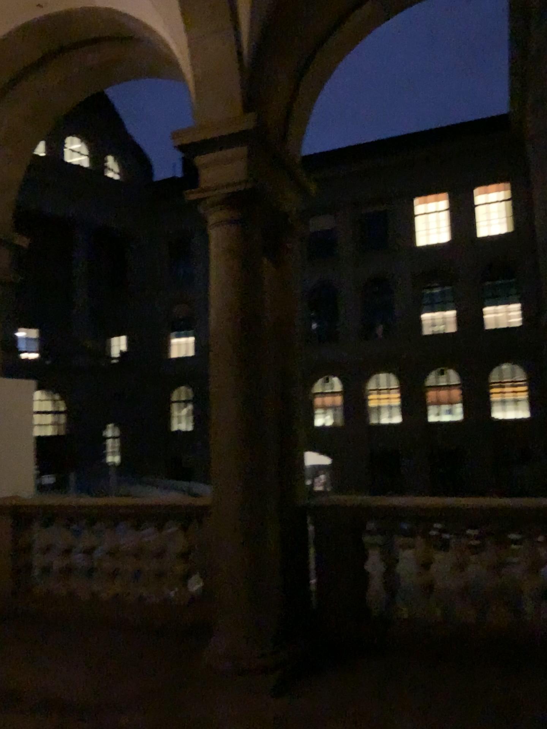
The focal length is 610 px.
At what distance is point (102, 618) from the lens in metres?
4.98

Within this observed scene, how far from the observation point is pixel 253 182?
4090 millimetres

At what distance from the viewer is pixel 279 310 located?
4.50m

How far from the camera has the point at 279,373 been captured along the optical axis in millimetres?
4441

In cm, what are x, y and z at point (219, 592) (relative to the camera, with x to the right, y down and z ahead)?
(-35, 154, 398)

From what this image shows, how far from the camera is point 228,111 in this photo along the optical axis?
4.06 meters

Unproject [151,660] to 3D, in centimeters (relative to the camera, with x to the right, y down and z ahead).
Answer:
(-81, 202, 405)

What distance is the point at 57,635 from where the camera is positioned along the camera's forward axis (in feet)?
15.2

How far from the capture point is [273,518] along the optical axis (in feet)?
13.7

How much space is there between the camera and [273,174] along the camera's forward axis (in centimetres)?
439

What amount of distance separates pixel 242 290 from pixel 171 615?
2.79 m

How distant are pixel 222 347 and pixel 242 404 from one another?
39 cm

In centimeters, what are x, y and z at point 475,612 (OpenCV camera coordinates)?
(132, 166, 396)

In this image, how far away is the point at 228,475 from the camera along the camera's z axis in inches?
150

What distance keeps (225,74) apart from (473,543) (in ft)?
11.5
